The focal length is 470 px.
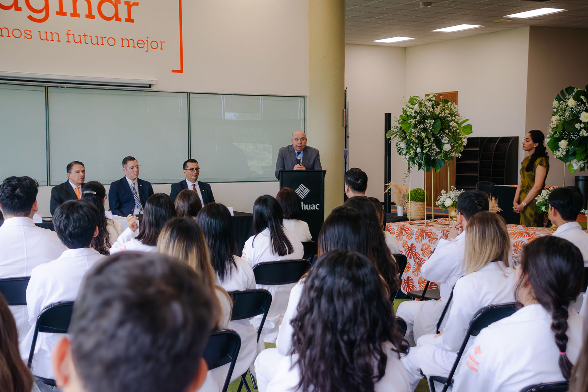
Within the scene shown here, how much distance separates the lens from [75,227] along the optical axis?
2.36 meters

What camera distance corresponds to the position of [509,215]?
8.42m

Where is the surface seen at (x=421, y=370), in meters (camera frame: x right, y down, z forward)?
(0.62, 0.85, 2.32)

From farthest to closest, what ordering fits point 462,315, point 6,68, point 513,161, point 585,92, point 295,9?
1. point 513,161
2. point 295,9
3. point 6,68
4. point 585,92
5. point 462,315

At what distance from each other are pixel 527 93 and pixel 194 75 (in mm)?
7663

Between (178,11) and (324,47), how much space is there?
2.21 m

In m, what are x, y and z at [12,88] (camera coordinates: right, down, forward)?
(-3.48, -1.33, 5.88)

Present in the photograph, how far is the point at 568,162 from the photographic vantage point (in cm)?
459

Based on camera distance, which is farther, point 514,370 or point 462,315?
point 462,315

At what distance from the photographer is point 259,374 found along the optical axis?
2217 mm

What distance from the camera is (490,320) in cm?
203

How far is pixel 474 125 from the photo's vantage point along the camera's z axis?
11.7m

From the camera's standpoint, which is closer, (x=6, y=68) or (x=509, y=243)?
(x=509, y=243)

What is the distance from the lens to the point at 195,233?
210 cm

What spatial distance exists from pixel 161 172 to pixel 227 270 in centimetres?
452

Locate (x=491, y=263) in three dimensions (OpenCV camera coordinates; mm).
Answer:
(998, 341, 2404)

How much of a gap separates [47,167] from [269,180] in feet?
10.1

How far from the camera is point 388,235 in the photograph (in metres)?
3.59

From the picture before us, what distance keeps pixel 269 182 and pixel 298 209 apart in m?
3.31

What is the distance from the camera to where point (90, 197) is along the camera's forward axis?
150 inches

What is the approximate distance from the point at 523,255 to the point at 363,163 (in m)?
11.0

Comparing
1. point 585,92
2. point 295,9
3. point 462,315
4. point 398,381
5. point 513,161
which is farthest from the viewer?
point 513,161

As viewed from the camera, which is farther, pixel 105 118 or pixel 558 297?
pixel 105 118
